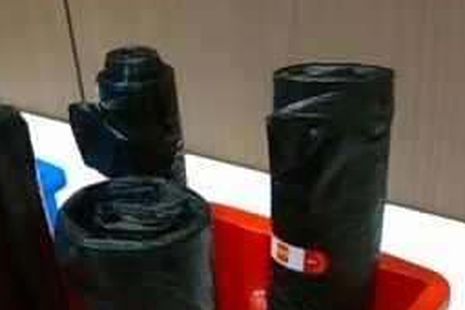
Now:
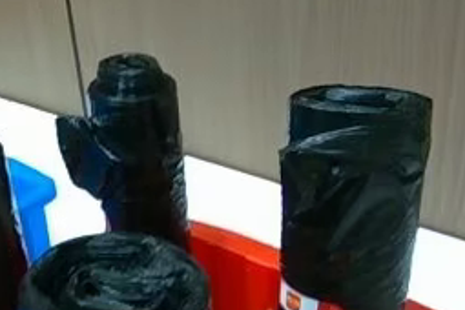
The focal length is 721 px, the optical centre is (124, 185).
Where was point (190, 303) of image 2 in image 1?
[195, 221]
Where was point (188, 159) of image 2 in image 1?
[184, 156]
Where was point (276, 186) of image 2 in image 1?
[264, 169]
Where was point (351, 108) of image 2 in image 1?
[325, 79]
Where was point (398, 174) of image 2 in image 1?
[367, 133]
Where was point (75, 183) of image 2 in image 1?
[87, 163]
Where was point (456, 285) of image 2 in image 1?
[433, 255]
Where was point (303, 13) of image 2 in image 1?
[286, 14]
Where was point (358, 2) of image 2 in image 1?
[335, 2]
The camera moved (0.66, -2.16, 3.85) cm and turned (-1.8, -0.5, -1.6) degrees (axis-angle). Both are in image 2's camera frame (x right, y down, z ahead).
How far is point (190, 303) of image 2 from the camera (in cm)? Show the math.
In image 1: (195, 221)
Lens distortion: small
With the camera's turn undone = (195, 221) rotated by (1.8, 0.5, 1.6) degrees = (201, 200)
Disparity in y = 200 - 303 = -103 px
Pixels from centre = 200 - 185 = 15 px
Depth = (focal length · move down - pixels from centre · move ahead) / disparity = (721 · (-2.16) - 15 · 3.85) / (-103) = (-1557.36 - 57.75) / (-103) = -1615.11 / (-103) = 15.7 cm
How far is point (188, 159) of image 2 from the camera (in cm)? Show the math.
In image 1: (184, 156)
Lens distortion: small
With the camera's turn undone = (184, 156) rotated by (1.8, 0.5, 1.6) degrees = (192, 135)
Disparity in y = 135 - 159 = -24 px
Pixels from centre = 135 - 185 = -50 px
Depth = (focal length · move down - pixels from centre · move ahead) / disparity = (721 · (-2.16) - (-50) · 3.85) / (-24) = (-1557.36 - (-192.5)) / (-24) = -1364.86 / (-24) = 56.9 cm
